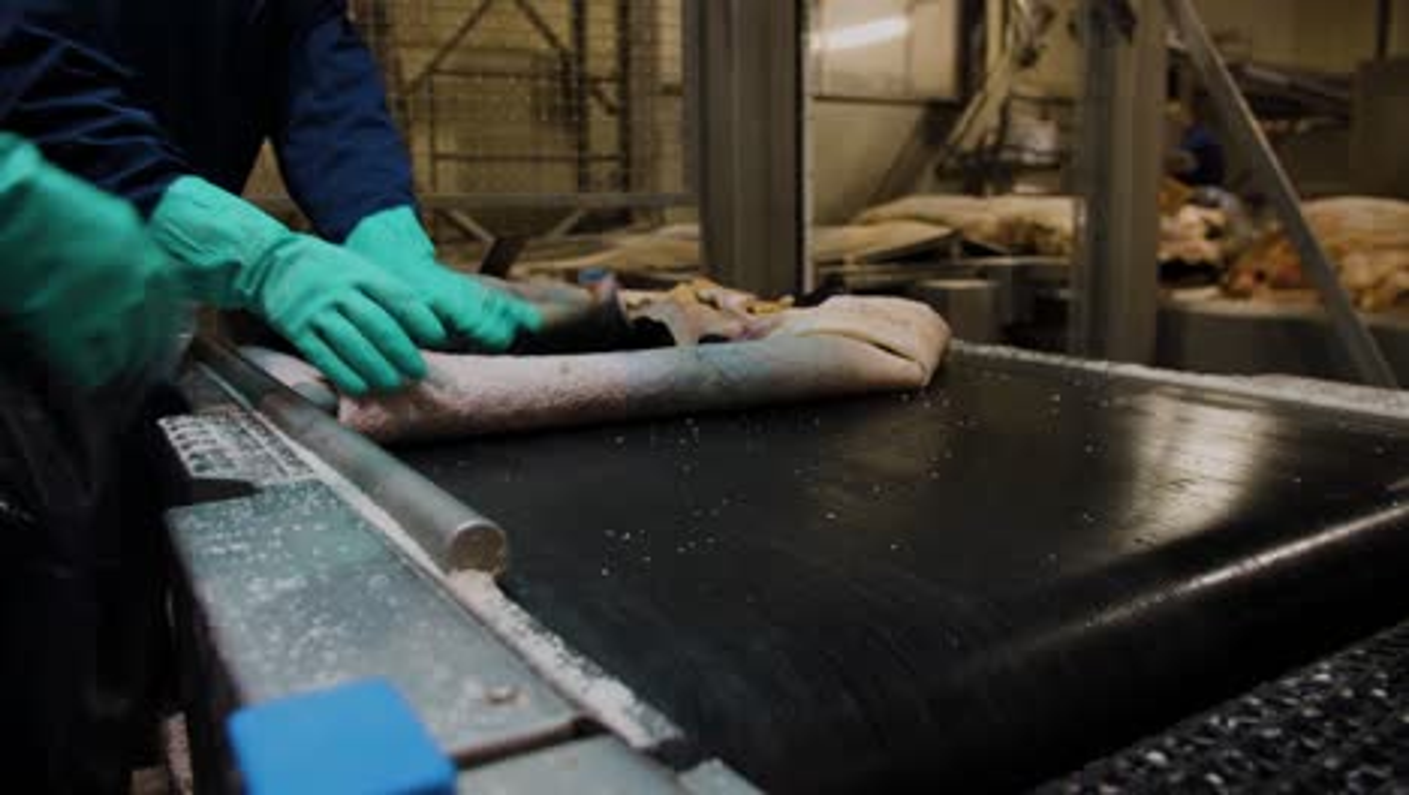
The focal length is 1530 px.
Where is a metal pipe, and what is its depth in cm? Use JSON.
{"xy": [371, 471], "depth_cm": 105.2}
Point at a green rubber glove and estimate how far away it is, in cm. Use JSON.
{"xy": [299, 287], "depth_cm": 134.0}
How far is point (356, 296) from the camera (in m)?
1.32
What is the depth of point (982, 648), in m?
0.94
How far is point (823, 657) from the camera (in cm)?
91.9
